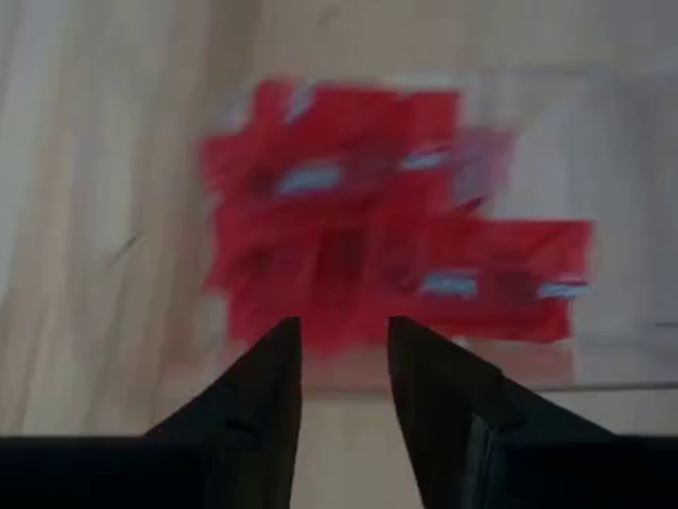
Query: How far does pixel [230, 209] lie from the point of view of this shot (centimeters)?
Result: Pixel [230, 209] is at a depth of 21.0 cm.
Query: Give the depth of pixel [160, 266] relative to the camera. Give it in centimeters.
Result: Along the camera's viewing axis, pixel [160, 266] is 23.7 cm out.
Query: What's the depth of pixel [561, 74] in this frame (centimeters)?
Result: The distance between the lens and pixel [561, 74] is 25.6 cm.
